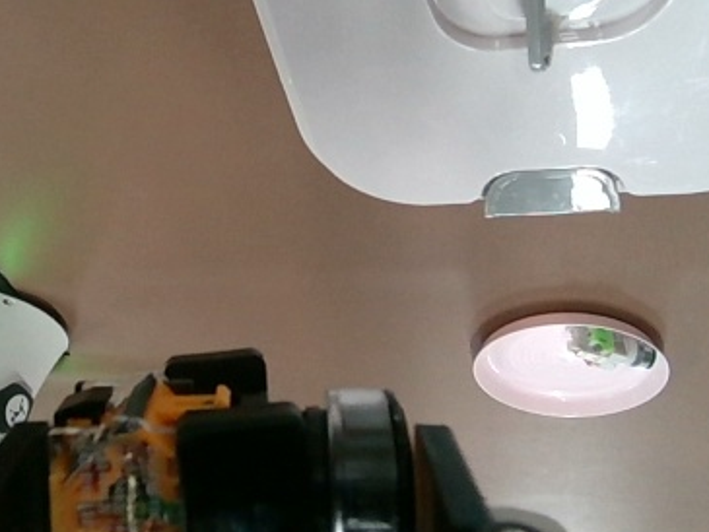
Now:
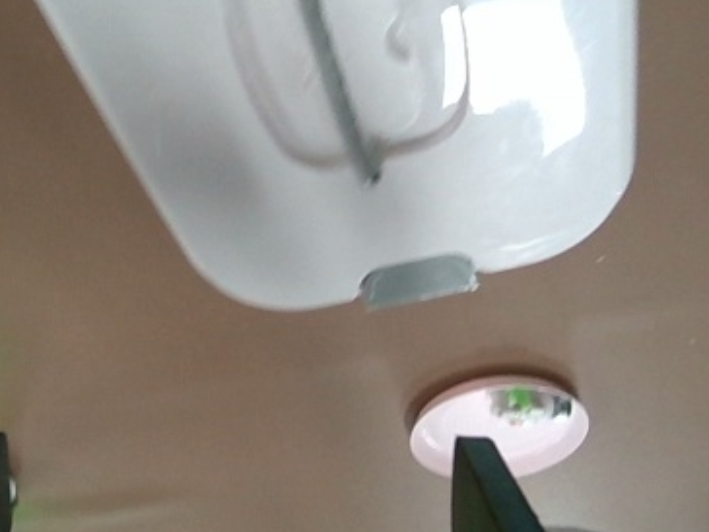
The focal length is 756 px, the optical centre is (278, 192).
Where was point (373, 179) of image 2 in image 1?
[542, 64]
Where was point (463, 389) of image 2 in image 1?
[544, 320]
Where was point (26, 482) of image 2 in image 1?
[78, 337]
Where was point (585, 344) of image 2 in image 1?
[687, 296]
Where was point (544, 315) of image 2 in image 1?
[651, 258]
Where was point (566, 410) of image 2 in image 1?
[648, 361]
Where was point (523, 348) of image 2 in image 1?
[617, 289]
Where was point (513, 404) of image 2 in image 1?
[594, 345]
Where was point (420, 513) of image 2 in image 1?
[464, 435]
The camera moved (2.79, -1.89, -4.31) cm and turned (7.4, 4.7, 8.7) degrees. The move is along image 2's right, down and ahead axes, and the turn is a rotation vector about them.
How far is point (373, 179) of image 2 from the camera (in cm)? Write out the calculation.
Match in image 1: (542, 64)
Lens distortion: small
With the camera's turn undone = (542, 64) rotated by (-7.4, -4.7, -8.7) degrees = (457, 132)
Parallax in x = 457 - 373 = 84 px
Pixels from centre = 457 - 278 = 179 px
Depth = (focal length × move right - pixels from centre × move ahead) / parallax = (756 × 2.79 - 179 × (-4.31)) / 84 = (2109.24 - (-771.49)) / 84 = 2880.73 / 84 = 34.3 cm
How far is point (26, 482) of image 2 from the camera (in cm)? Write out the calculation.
Match in image 1: (78, 337)
Lens distortion: small
With the camera's turn undone = (78, 337) rotated by (-7.4, -4.7, -8.7) degrees = (35, 482)
Parallax in x = 35 - 26 = 9 px, too small to triangulate
Depth ≈ 89.4 cm
